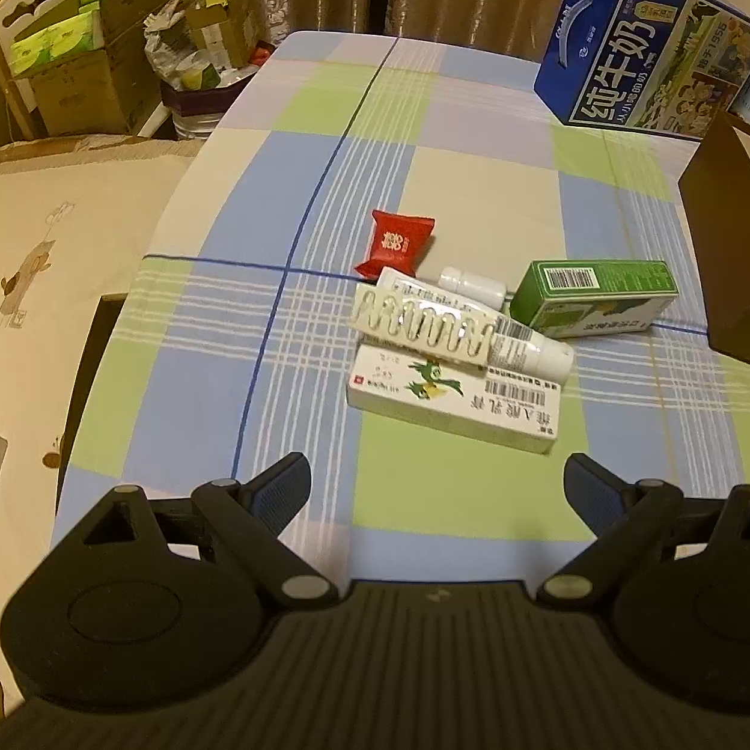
Query: Would nudging the camera rightward bring the white box at 497,406 closer to the middle of the view?
Result: Yes.
Query: In a list sorted by decreasing x-coordinate, would an object exactly at the image centre come after or before the cloth at 223,371?
Result: Before.
